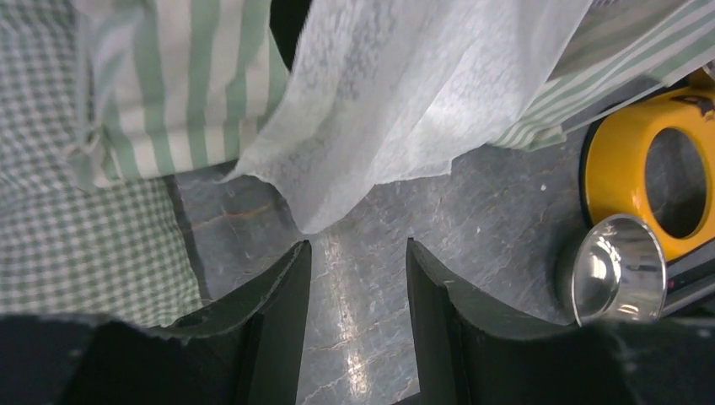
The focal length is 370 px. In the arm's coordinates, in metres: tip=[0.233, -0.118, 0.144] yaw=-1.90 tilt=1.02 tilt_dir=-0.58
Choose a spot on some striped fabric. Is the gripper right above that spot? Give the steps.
Striped fabric: pixel (180, 61)
Spot straight below the gripper: (290, 243)
Offset right in the picture ≈ -0.068 m
Offset up in the picture ≈ 0.063 m
Picture right, in the arm's axes = (cos(yaw), sin(yaw)) = (cos(-1.90), sin(-1.90)) = (-0.323, -0.946)
Picture up, in the arm's axes = (-sin(yaw), cos(yaw)) = (0.946, -0.323)
Move = offset right × picture right + offset up × picture up = -0.068 × (-0.323, -0.946) + 0.063 × (0.946, -0.323) = (0.082, 0.044) m
New position = tip + move = (0.233, -0.118) + (0.082, 0.044) = (0.315, -0.074) m
Distance to move = √(0.082² + 0.044²) = 0.093 m
Lined up (within 0.02 m)? 0.093 ≥ 0.02, so no
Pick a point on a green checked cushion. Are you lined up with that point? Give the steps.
Green checked cushion: pixel (93, 252)
Spot straight below the gripper: (290, 243)
Offset right in the picture ≈ -0.114 m
Offset up in the picture ≈ -0.003 m
Picture right, in the arm's axes = (cos(yaw), sin(yaw)) = (cos(-1.90), sin(-1.90)) = (-0.323, -0.946)
Picture up, in the arm's axes = (-sin(yaw), cos(yaw)) = (0.946, -0.323)
Move = offset right × picture right + offset up × picture up = -0.114 × (-0.323, -0.946) + (-0.003) × (0.946, -0.323) = (0.034, 0.109) m
New position = tip + move = (0.233, -0.118) + (0.034, 0.109) = (0.267, -0.009) m
Distance to move = √(0.034² + 0.109²) = 0.114 m
Lined up (within 0.02 m)? 0.114 ≥ 0.02, so no
